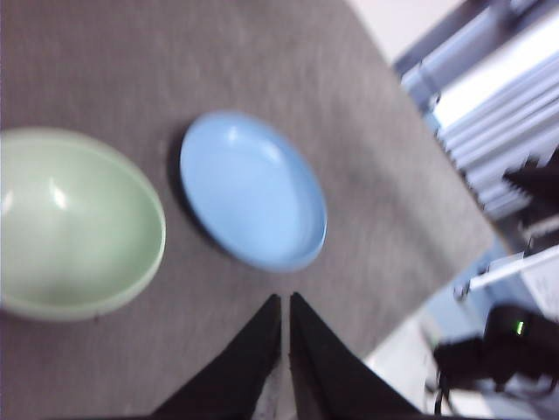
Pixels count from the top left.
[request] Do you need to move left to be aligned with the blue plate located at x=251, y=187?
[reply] Yep
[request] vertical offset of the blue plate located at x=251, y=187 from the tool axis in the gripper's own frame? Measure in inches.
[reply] down by 2.7
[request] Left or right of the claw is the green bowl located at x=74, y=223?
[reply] left
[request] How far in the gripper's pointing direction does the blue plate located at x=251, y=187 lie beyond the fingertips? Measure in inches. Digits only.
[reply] 13.6
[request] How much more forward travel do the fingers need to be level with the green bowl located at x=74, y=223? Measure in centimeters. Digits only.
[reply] 18.7
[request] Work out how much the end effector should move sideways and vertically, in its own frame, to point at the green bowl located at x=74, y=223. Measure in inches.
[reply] left by 6.6, down by 1.9
